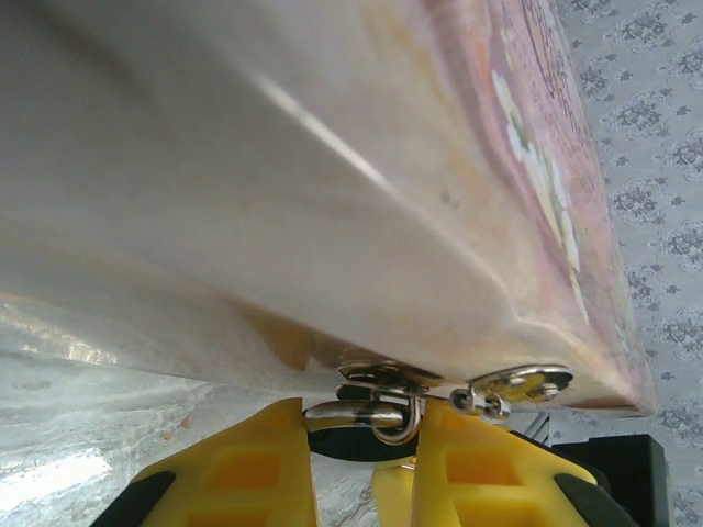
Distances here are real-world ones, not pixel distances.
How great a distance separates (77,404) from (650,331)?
63.6cm

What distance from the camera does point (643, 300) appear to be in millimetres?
557

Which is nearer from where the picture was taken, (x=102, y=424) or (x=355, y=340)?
(x=355, y=340)

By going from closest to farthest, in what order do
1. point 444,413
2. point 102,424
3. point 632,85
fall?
1. point 444,413
2. point 102,424
3. point 632,85

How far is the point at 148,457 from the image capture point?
0.489 feet

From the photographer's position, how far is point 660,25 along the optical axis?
54.8 centimetres

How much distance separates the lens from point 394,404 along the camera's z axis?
7.9 centimetres

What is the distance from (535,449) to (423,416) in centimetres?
2.1

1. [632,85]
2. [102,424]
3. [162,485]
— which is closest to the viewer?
[162,485]

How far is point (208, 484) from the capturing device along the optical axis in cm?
6.0

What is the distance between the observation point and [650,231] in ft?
1.811

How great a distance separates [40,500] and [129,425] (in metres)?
0.029

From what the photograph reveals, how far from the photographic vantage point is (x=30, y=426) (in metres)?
0.120

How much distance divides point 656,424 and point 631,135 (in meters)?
0.377

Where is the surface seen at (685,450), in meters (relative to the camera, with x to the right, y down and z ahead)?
(0.420, 0.233, 0.532)

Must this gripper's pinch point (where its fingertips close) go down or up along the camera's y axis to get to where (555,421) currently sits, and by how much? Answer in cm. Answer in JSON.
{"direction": "down", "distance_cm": 19.1}

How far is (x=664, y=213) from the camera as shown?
0.544 m

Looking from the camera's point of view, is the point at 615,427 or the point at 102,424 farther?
the point at 615,427

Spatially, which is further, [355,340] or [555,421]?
[555,421]

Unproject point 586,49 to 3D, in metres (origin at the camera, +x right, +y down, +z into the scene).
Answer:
(0.332, -0.300, 0.598)

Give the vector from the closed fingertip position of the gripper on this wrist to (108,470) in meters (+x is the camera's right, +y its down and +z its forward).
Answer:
(-0.080, 0.032, 0.044)

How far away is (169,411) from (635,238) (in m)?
0.607

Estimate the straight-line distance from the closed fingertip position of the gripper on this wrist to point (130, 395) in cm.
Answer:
9.0

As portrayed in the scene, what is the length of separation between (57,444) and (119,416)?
0.059 ft

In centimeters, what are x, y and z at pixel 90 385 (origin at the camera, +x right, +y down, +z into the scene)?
(-8.0, 3.8, 13.2)

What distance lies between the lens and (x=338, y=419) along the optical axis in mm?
77

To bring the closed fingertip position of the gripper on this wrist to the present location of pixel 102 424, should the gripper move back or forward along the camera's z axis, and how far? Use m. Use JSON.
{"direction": "forward", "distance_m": 0.042}
